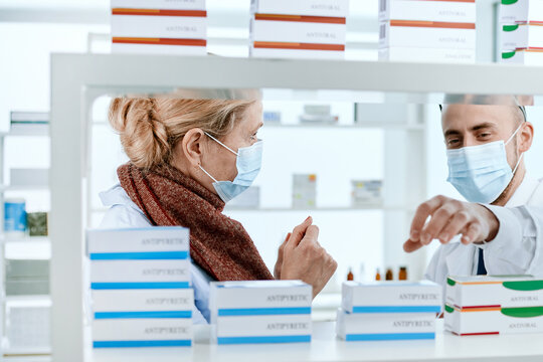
true length of the white cardboard box near 138,239 - 12 cm
the white cardboard box near 138,239 camera depth - 107 cm
the stacked medicine box near 141,287 breadth - 14 cm
nearest to cam (the blue face mask on man near 481,170|the stacked medicine box near 141,287) - the stacked medicine box
